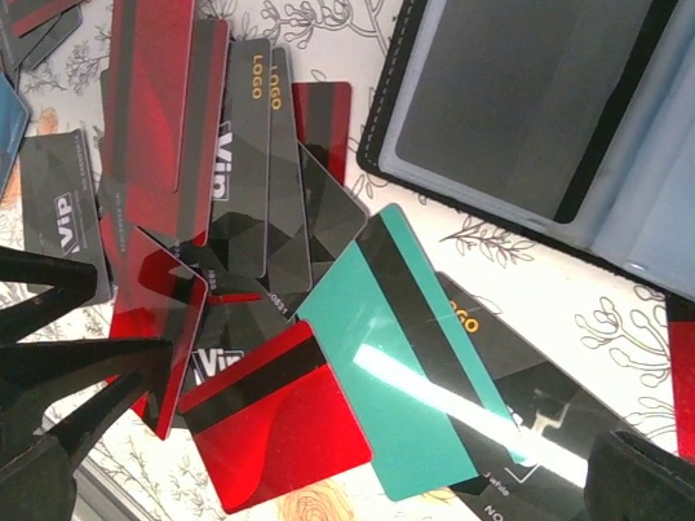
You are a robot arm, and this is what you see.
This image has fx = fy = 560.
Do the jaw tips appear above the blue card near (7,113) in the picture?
no
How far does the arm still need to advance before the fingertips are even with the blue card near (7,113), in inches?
9.2
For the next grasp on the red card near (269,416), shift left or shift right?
left
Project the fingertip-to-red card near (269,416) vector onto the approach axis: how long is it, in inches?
3.8
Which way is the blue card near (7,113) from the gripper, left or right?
left
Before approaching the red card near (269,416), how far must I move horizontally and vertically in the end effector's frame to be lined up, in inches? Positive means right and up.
-1.0, -2.9
